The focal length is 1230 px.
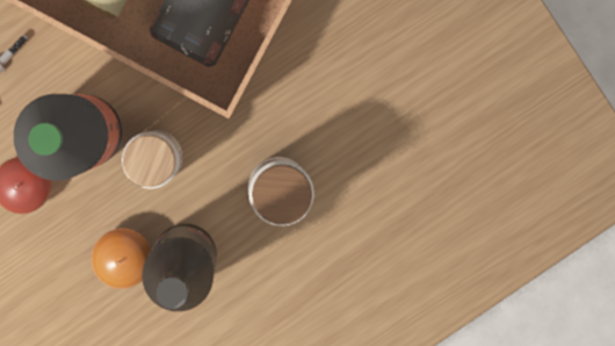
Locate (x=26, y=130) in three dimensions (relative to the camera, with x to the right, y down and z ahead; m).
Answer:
(-0.276, -0.042, 1.192)

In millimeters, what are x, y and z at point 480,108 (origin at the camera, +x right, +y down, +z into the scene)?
(209, -77, 1485)

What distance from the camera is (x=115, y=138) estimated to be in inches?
54.51

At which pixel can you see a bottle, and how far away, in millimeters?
(66, 135), 1179 millimeters

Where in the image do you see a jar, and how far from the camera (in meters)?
(204, 4), 1.370 meters

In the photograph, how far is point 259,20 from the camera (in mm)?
1461

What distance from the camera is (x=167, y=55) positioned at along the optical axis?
1457 mm

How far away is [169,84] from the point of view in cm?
134.3

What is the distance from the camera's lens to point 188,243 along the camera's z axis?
50.65 inches

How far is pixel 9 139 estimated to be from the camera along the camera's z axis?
1.455 metres

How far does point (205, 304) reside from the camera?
4.855 ft

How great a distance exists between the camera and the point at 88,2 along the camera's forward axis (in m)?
1.377
